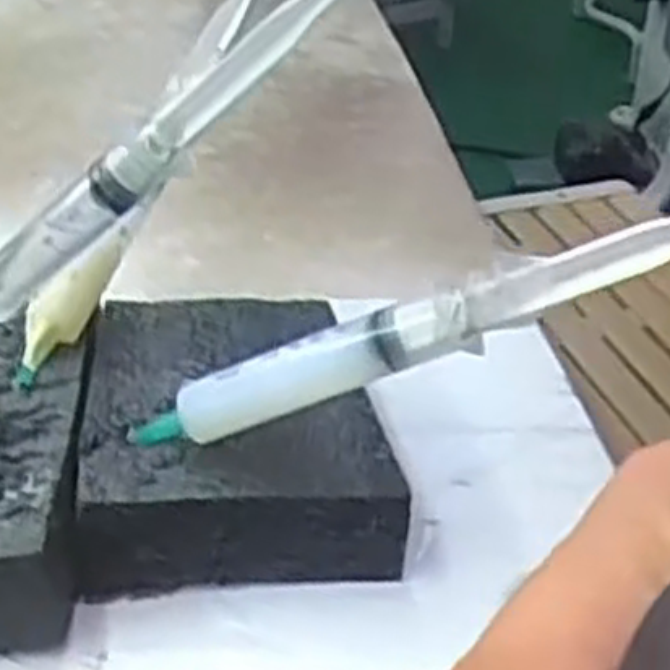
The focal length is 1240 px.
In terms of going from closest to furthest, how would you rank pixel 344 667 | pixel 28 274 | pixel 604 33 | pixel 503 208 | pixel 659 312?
pixel 344 667
pixel 28 274
pixel 659 312
pixel 503 208
pixel 604 33

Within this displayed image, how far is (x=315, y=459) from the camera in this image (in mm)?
335

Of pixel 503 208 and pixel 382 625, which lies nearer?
pixel 382 625

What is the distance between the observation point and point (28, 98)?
1.930 feet

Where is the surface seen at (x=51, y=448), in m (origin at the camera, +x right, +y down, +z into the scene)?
(-0.077, 0.031, 0.331)

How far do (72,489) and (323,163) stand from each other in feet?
0.86

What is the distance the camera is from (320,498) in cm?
32.4

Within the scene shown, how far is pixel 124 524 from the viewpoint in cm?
32.2

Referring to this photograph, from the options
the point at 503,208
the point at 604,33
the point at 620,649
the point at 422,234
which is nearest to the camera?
the point at 620,649

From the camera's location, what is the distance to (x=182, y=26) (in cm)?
66.9

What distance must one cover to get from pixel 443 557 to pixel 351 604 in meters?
0.03

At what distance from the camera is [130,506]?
31.9 centimetres

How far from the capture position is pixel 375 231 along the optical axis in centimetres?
49.1

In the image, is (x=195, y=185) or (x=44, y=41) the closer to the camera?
(x=195, y=185)

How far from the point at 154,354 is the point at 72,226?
4.9cm

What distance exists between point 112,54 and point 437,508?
1.186 ft

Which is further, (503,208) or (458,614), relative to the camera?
(503,208)

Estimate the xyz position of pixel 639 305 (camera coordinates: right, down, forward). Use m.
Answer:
(0.222, -0.021, 0.917)

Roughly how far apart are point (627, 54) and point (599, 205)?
143.6 cm

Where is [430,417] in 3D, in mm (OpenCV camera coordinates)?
(31, 27, 403)

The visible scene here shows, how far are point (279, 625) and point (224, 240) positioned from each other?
19.5 cm

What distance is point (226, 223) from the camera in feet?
1.62

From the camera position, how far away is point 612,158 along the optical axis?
211.9 cm
